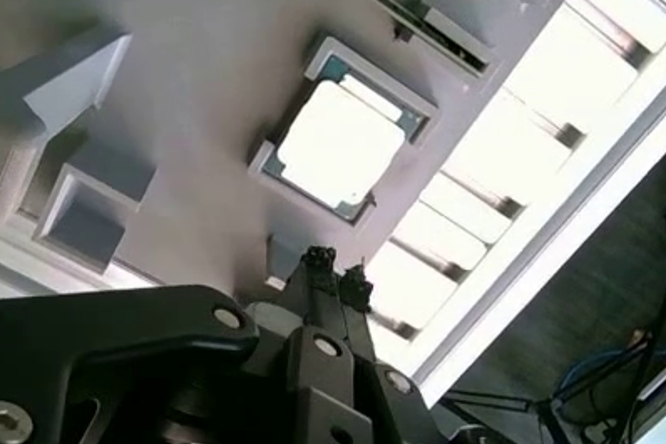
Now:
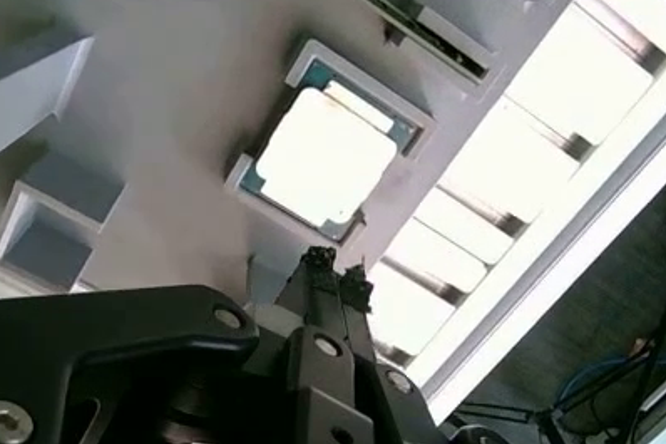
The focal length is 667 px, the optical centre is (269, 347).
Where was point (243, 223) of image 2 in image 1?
[263, 205]
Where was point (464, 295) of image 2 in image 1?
[465, 273]
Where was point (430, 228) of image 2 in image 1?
[435, 210]
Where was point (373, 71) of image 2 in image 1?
[384, 65]
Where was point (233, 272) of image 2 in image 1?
[253, 251]
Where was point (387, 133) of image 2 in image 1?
[396, 122]
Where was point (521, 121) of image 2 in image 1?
[518, 111]
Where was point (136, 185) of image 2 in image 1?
[167, 169]
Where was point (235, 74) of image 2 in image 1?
[258, 68]
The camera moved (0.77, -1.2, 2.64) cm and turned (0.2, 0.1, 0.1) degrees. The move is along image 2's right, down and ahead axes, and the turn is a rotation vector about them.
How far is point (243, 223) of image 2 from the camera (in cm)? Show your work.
Same point in image 1: (263, 205)
Lens distortion: small
With the camera's turn undone = (263, 205) rotated by (-0.2, -0.1, -0.1) degrees = (262, 207)
Parallax in x = 262 - 243 = 19 px
Pixels from centre = 262 - 269 = -7 px
Depth = (focal length * move right - pixels from centre * move ahead) / parallax = (667 * 0.77 - (-7) * 2.64) / 19 = (513.59 - (-18.48)) / 19 = 532.07 / 19 = 28.0 cm
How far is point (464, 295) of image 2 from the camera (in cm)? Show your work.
Same point in image 1: (465, 273)
Lens distortion: small
With the camera's turn undone = (465, 273) rotated by (-0.2, -0.1, -0.1) degrees = (464, 275)
Parallax in y = 275 - 295 = -20 px
Pixels from centre = 275 - 347 = -72 px
Depth = (focal length * move down - pixels from centre * move ahead) / parallax = (667 * (-1.2) - (-72) * 2.64) / (-20) = (-800.4 - (-190.08)) / (-20) = -610.32 / (-20) = 30.5 cm
